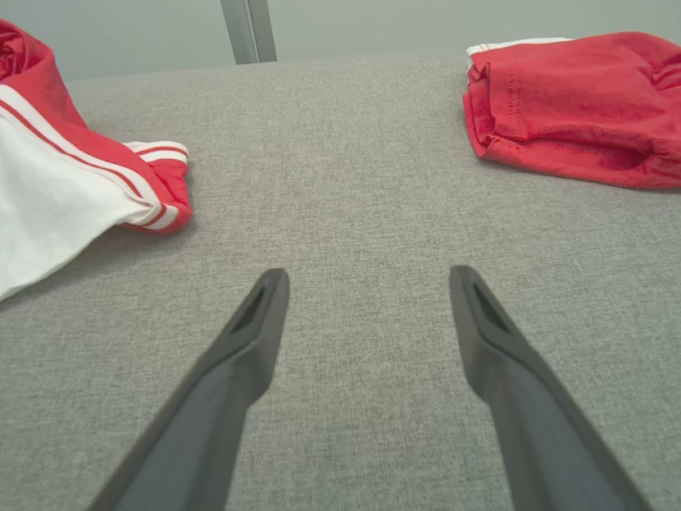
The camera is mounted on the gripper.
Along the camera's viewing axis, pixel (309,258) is 7.9 inches out.
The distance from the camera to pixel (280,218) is 8.7 inches.
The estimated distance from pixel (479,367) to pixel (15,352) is 7.7 inches.
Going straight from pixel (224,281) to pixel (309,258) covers 1.6 inches.
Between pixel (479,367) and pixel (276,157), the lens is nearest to pixel (479,367).
